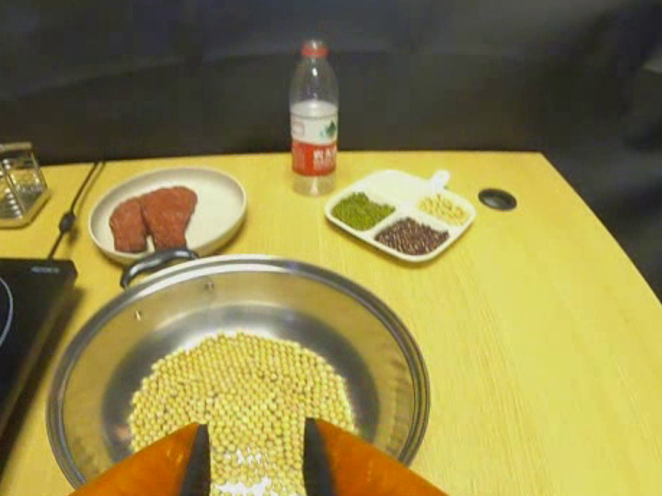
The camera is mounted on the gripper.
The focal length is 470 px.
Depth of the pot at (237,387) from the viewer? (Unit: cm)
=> around 35.9 cm
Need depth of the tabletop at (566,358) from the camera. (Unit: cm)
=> around 39.0 cm
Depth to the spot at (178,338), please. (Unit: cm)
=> around 38.4 cm
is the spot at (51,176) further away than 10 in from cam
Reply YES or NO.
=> YES
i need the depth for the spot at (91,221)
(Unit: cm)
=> around 52.4 cm
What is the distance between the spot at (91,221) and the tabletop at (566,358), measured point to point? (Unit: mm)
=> around 566 mm
